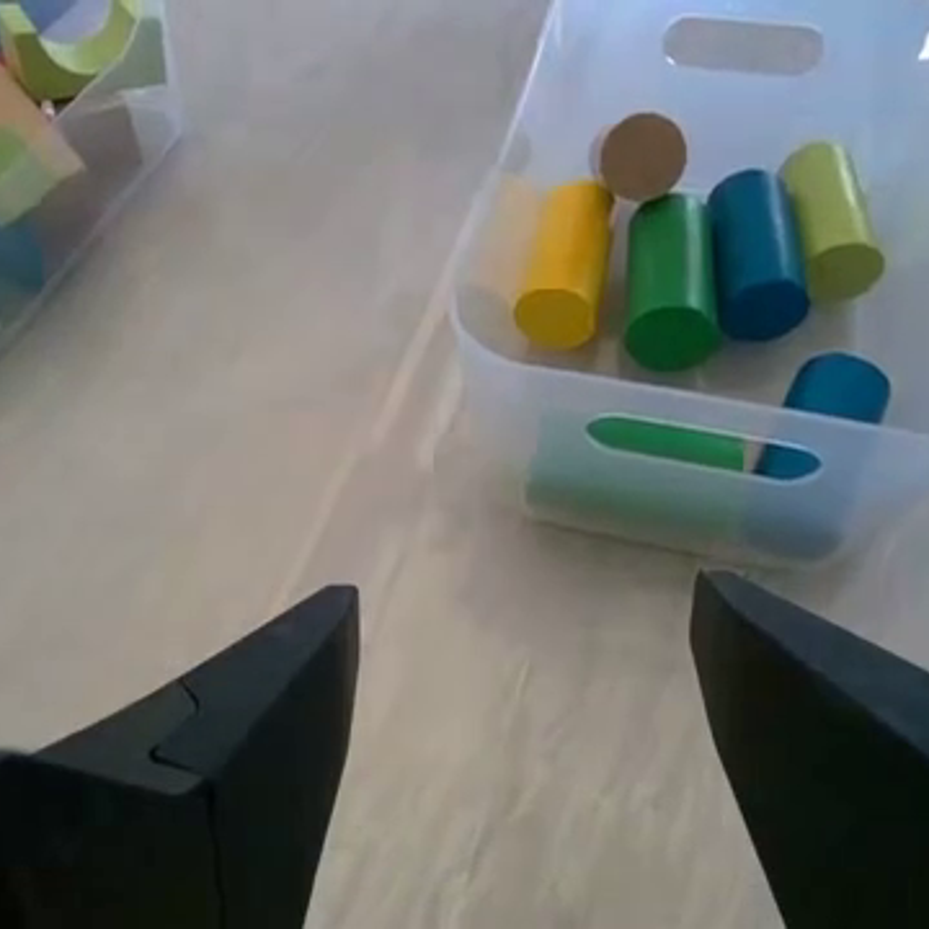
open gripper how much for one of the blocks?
27 millimetres
